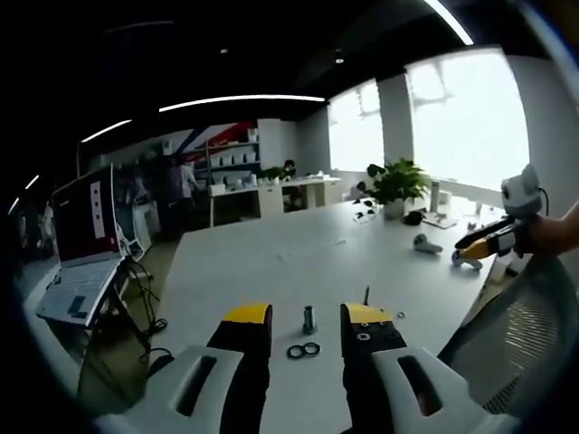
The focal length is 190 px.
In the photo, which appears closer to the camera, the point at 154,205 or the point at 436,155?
the point at 436,155

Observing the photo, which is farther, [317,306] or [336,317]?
[317,306]

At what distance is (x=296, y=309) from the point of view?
417 mm

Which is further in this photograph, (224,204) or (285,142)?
(285,142)

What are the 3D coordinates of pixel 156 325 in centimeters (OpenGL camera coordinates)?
(-36.2, -25.5, -31.4)

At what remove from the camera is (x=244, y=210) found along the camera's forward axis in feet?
14.769

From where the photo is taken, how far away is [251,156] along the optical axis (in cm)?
509.7

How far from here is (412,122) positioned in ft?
6.910

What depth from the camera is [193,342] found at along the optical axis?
301mm

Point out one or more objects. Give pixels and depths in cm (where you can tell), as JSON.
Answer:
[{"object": "thinner stud", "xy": [366, 295]}, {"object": "tabletop", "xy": [298, 244], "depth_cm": 78.7}, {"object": "short upright metal post", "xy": [309, 319], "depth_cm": 33.8}]

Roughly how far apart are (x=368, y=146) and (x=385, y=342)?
3.711 metres

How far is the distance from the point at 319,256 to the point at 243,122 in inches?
219.59

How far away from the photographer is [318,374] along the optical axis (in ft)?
0.809

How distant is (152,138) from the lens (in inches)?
151.03

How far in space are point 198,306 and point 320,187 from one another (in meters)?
3.325

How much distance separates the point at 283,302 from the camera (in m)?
0.446

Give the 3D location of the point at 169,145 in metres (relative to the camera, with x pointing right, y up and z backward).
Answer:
(-3.755, 2.113, -4.080)

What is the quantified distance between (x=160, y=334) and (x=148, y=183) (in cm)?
405.9
